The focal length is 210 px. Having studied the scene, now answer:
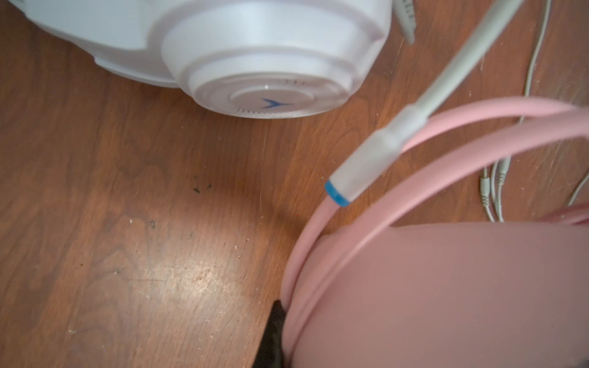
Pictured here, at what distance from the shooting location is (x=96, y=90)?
4.55 inches

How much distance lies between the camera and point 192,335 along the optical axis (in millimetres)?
158

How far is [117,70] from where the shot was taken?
0.098m

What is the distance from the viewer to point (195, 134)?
136 mm

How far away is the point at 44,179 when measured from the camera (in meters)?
0.114

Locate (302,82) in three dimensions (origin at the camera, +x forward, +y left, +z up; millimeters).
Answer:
(75, -5, 37)

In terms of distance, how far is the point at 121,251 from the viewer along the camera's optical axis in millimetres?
132

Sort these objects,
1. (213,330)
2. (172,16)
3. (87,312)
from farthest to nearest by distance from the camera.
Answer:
1. (213,330)
2. (87,312)
3. (172,16)

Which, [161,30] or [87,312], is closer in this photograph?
[161,30]

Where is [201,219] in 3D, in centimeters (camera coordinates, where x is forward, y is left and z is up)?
(14.6, 6.2, -1.9)

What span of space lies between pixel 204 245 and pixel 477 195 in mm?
309

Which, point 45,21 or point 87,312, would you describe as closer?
point 45,21

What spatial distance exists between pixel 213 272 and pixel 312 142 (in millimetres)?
120

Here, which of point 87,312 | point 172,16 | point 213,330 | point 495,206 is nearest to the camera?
point 172,16

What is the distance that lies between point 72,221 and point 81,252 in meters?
0.019

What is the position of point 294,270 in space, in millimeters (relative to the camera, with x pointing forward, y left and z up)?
(82, -2, -29)

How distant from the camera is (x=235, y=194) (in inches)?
5.94

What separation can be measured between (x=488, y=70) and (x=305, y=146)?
0.228 m

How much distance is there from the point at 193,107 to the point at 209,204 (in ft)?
0.199

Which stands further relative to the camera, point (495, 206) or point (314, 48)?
point (495, 206)

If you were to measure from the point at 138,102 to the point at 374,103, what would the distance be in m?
0.174

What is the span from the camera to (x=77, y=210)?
121mm

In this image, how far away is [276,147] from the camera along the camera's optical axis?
15.6cm
